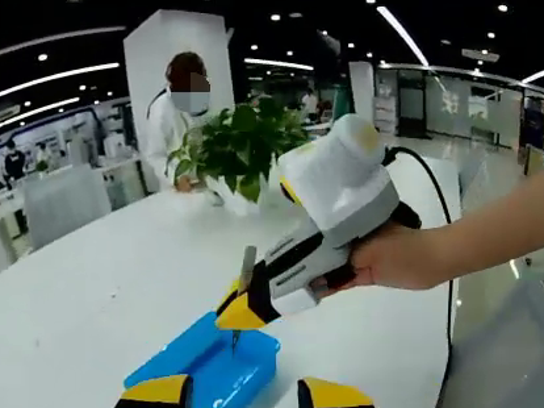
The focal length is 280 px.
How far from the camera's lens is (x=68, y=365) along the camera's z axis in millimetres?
307

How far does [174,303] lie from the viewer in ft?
1.530

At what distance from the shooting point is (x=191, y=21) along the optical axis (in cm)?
233.3

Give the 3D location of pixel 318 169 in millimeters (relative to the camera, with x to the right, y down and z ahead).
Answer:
(30, -23, 176)

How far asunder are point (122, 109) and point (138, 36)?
8.119ft

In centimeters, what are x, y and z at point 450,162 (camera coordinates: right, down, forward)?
(102.7, -27.0, 135.7)

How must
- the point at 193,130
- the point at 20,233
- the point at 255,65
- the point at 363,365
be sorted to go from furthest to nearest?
the point at 255,65
the point at 20,233
the point at 193,130
the point at 363,365

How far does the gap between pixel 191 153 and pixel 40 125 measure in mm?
4651

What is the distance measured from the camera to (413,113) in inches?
203.40

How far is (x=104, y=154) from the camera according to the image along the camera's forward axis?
3.021 meters

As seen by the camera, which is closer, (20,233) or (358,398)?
(358,398)

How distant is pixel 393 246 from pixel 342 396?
0.449ft

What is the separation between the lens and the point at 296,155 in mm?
193

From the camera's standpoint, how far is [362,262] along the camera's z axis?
19.3cm

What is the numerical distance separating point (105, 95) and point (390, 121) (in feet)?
18.311

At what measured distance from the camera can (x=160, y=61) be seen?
2329mm

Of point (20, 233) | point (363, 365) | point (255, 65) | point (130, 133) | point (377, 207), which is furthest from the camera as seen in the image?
point (255, 65)

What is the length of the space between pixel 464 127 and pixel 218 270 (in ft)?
20.317

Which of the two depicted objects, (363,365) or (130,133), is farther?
(130,133)

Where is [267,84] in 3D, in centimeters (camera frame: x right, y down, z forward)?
(-5.1, -228.1, 497.0)

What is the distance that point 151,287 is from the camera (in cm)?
51.3

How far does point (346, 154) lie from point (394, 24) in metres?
4.636

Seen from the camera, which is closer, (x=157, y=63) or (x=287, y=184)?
(x=287, y=184)
